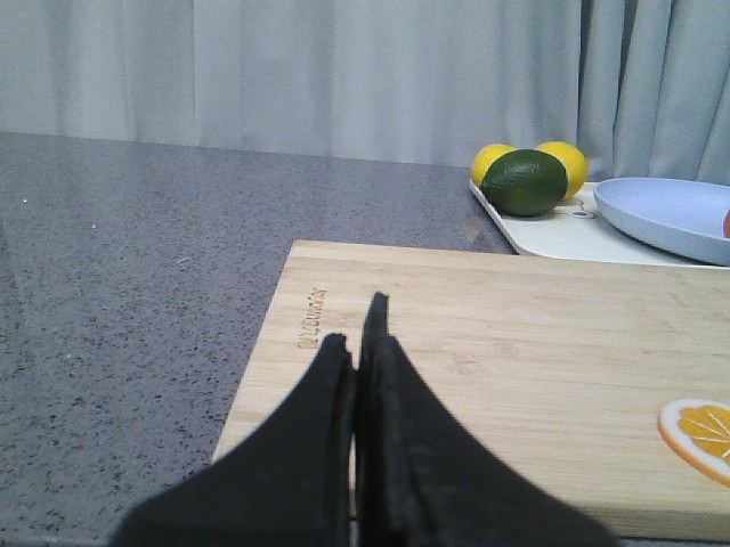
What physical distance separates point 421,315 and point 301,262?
9.9 cm

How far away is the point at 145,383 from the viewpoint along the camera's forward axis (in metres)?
0.270

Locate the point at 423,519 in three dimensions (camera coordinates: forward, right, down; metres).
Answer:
(0.061, 0.006, 0.029)

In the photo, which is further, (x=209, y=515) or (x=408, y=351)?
(x=408, y=351)

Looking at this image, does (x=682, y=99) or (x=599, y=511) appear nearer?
(x=599, y=511)

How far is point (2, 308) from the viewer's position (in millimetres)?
326

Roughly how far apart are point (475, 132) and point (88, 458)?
25.89 inches

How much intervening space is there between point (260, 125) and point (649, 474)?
0.656 metres

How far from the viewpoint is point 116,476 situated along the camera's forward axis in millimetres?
214

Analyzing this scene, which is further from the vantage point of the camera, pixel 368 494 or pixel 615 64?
pixel 615 64

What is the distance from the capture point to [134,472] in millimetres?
217

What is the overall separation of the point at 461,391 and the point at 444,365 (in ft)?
0.069

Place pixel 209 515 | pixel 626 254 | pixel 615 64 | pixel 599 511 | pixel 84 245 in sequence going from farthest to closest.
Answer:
1. pixel 615 64
2. pixel 626 254
3. pixel 84 245
4. pixel 599 511
5. pixel 209 515

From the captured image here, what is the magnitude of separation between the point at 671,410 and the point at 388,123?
22.97 inches

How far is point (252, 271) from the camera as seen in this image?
1.310 feet

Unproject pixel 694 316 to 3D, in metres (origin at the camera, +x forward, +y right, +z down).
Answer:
(0.346, 0.201, 0.042)

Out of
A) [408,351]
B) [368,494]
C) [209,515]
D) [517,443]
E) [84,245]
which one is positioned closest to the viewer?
[209,515]

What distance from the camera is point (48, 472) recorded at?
213mm

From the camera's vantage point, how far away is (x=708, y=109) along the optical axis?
2.503ft

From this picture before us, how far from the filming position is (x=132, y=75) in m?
0.735

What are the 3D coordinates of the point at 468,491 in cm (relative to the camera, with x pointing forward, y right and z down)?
(6.4, 1.2, 2.8)

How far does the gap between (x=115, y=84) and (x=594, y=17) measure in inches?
24.53

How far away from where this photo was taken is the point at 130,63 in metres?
0.729
